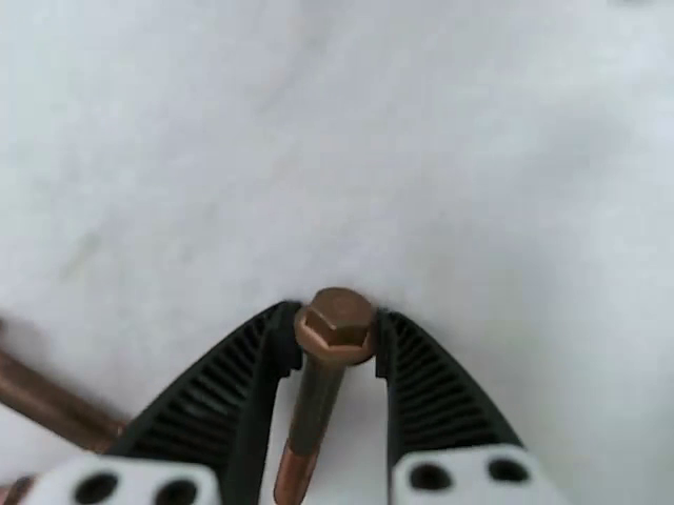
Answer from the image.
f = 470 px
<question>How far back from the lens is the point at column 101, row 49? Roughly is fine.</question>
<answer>86 mm.</answer>
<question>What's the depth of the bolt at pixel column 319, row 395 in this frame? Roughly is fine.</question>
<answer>118 mm.</answer>
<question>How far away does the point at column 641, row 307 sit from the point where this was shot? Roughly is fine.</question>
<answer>119 mm.</answer>
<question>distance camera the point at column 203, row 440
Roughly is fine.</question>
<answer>86 mm.</answer>
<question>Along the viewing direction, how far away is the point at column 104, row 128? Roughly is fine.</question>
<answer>93 mm.</answer>
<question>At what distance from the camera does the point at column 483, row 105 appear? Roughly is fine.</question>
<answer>95 mm.</answer>
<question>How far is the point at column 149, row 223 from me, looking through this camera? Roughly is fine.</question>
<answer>104 mm.</answer>
